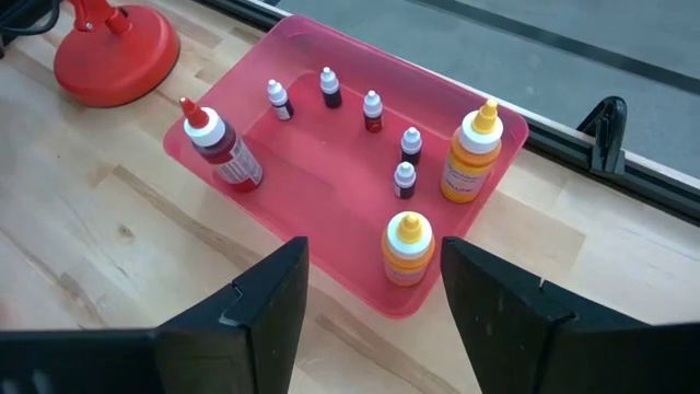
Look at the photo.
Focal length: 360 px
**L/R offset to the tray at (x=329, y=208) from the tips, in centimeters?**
Something like 2.8cm to the left.

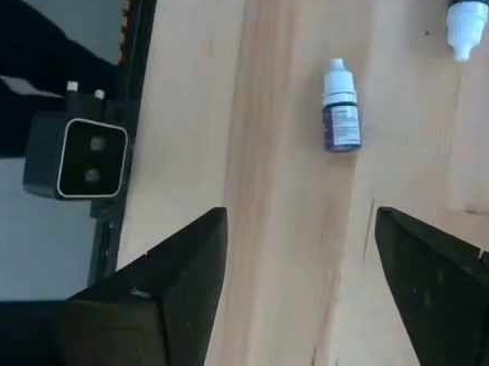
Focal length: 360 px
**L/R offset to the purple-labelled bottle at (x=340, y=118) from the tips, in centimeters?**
Something like 2.2cm to the right.

